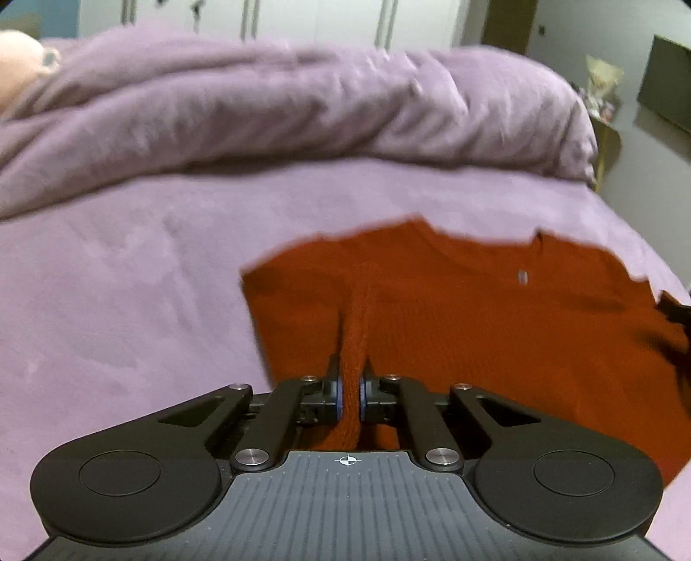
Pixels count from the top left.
Prompt: Work out how far the bunched purple duvet at x=280, y=107 is from the camera's viewpoint. Report lengths in centimetres. Number only.
Response: 36.3

Prompt: Which of the two, point x=576, y=161 or the bed at x=121, y=302, is further from the camera?
Response: point x=576, y=161

Prompt: Tell me the distance from the viewpoint to the rust-red sweater at x=497, y=328. Report lengths in centimetres. Number only.
Response: 20.2

Prompt: Out of point x=71, y=263 and point x=404, y=358, which one is the farther away?
Response: point x=71, y=263

Prompt: How far from the camera would you say point x=136, y=373 is? Report lengths in centimetres. Number only.
Response: 17.4

Prompt: depth from camera for point x=175, y=237
Report lengths in centimetres. Number only.
Response: 27.7

Prompt: Compare the depth of point x=164, y=405 and point x=387, y=204; which is closer to the camera?
Response: point x=164, y=405

